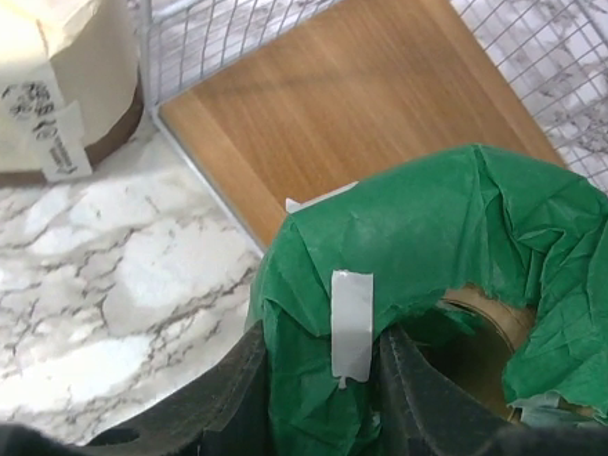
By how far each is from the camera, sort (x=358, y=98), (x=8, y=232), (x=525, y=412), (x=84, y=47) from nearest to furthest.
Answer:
1. (x=525, y=412)
2. (x=84, y=47)
3. (x=8, y=232)
4. (x=358, y=98)

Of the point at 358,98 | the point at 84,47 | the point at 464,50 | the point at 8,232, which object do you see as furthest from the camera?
the point at 464,50

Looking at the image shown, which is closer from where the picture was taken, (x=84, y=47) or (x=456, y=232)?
(x=456, y=232)

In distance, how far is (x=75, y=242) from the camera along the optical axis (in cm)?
27.4

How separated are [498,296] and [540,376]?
0.021 meters

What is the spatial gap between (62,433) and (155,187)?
12.6 centimetres

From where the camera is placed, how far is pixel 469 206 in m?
0.128

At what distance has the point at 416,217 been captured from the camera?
12.8 cm

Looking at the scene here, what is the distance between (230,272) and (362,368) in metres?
0.174

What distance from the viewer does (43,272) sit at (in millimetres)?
268

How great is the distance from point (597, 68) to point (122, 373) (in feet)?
1.209

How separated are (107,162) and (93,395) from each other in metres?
0.115

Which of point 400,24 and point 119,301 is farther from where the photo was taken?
point 400,24

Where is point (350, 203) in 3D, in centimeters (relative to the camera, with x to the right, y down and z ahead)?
(1.1, -0.6, 13.3)

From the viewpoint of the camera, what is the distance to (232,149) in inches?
11.37

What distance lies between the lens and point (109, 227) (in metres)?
0.279

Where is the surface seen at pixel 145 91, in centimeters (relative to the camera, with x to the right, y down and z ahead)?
(-7.5, -6.5, 27.2)

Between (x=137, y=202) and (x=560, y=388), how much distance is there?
0.227 metres

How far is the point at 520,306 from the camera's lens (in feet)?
0.411

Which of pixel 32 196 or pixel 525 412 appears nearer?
pixel 525 412

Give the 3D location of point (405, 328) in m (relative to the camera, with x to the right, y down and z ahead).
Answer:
(0.027, 0.027, 0.141)

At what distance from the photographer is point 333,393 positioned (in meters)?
0.120

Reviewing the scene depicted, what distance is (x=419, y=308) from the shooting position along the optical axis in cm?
12.7
